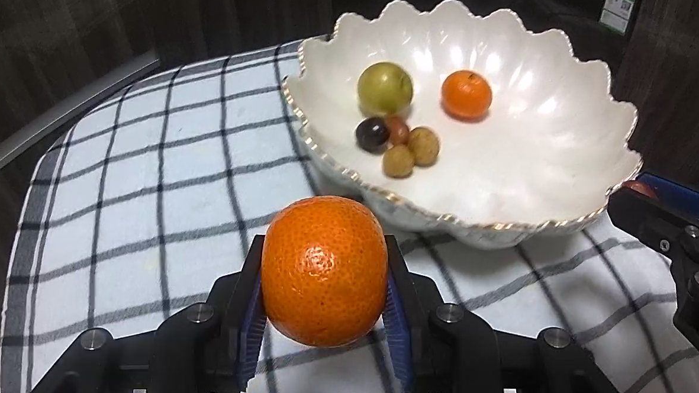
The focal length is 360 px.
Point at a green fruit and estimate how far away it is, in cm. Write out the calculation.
Position in the image: (385, 88)
Opposite edges: (357, 89), (412, 89)
Span in the image = 412 - 357 = 55 px
Actual span: about 4.7 cm
Depth = focal length * actual span / span in the image = 360 * 4.7 / 55 = 30.8 cm
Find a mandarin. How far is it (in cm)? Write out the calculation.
Position in the image: (326, 248)
Opposite edges: (261, 271), (386, 271)
Span in the image = 386 - 261 = 125 px
Actual span: about 3.4 cm
Depth = focal length * actual span / span in the image = 360 * 3.4 / 125 = 9.8 cm
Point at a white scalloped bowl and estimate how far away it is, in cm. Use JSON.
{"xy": [540, 165], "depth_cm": 26.3}
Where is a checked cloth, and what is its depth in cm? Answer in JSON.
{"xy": [151, 197], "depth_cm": 27.5}
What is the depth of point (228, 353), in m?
0.07
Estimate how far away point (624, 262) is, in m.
0.19
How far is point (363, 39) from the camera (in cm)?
34.3
